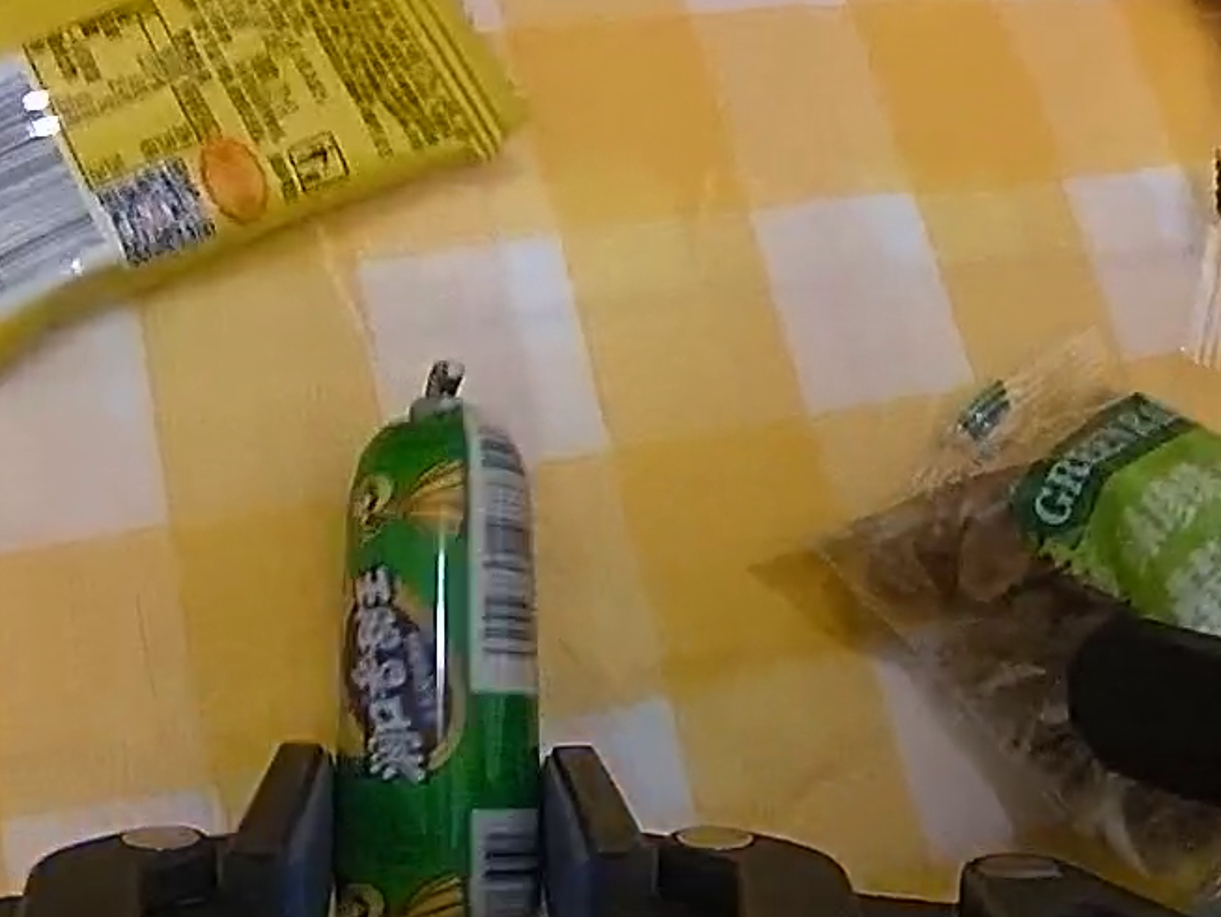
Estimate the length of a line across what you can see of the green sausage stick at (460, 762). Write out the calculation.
Real span: about 2.2 cm
Opposite edges: (335, 762), (542, 762)
Span in pixels = 542 - 335 = 207 px
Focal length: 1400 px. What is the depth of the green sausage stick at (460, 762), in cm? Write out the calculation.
Depth = focal length * real span / span in pixels = 1400 * 2.2 / 207 = 14.9 cm
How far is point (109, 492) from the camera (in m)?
0.172
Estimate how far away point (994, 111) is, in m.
0.205
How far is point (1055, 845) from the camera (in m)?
0.175
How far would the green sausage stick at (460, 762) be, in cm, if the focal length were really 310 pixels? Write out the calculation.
Depth = focal length * real span / span in pixels = 310 * 2.2 / 207 = 3.3 cm
